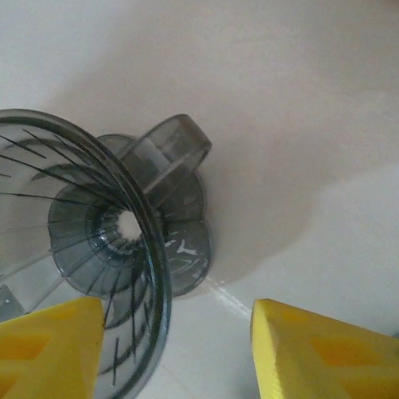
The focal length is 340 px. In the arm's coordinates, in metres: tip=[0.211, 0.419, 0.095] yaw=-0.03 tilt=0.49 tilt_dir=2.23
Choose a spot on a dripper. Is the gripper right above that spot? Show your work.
Dripper: pixel (45, 219)
Spot straight below the gripper: (177, 313)
Offset right in the picture: about -0.079 m
Offset up in the picture: about 0.016 m
Picture right, in the arm's axes = (cos(yaw), sin(yaw)) = (cos(-0.03), sin(-0.03)) = (1.000, -0.030)
Picture up, in the arm's axes = (-sin(yaw), cos(yaw)) = (0.030, 1.000)
Move = offset right * picture right + offset up * picture up = -0.079 * (1.000, -0.030) + 0.016 * (0.030, 1.000) = (-0.079, 0.018) m
New position = tip + move = (0.211, 0.419) + (-0.079, 0.018) = (0.132, 0.437) m
Length of the move = sqrt((-0.079)^2 + 0.018^2) = 0.081 m
Lined up (within 0.02 m)? 0.081 >= 0.02, so no
